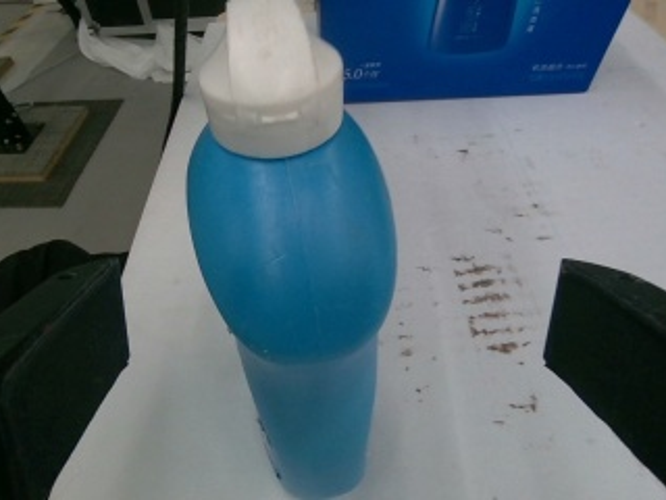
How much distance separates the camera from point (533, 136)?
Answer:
0.394 metres
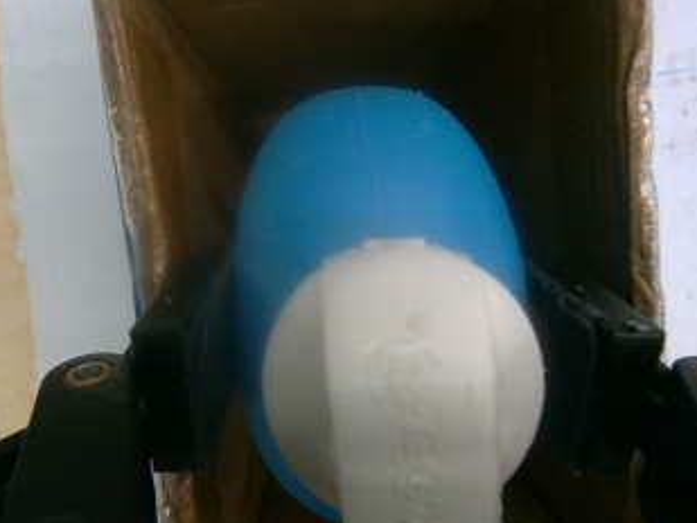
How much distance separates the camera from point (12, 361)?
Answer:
0.271 metres
